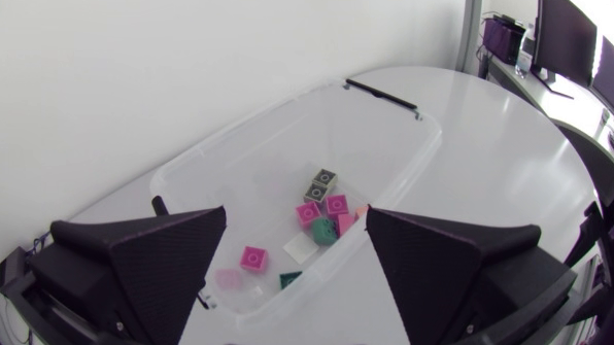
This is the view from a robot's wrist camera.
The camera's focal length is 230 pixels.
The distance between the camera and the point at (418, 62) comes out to 90cm.
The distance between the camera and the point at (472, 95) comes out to 59cm.
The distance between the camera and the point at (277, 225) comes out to 36cm.
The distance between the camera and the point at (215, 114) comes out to 51cm.
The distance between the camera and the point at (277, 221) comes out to 37cm.
